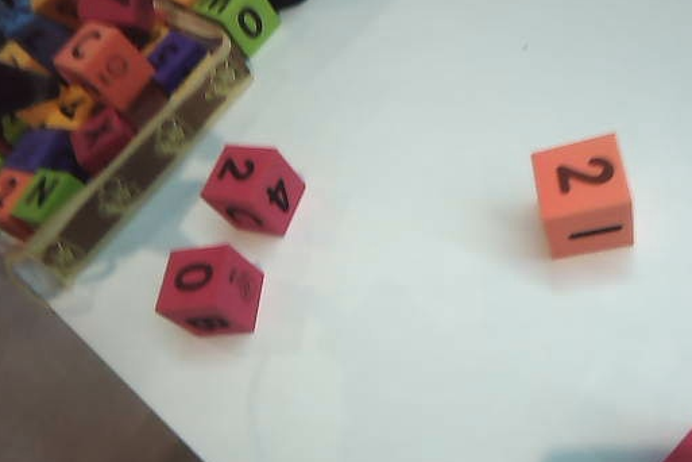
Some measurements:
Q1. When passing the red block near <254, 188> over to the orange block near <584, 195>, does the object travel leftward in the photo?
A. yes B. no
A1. B.

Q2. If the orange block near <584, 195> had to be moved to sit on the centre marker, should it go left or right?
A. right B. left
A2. B.

